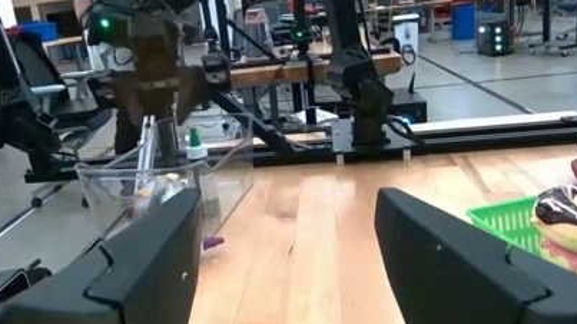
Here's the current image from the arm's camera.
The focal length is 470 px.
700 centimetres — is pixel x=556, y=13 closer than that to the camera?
Yes.
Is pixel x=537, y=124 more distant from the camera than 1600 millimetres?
No.
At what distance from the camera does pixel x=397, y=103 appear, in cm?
259.5 centimetres.
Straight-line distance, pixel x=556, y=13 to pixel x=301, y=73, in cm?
481.3 centimetres.
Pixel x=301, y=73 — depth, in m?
1.978 metres.
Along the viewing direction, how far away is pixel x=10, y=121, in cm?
80.5 centimetres.
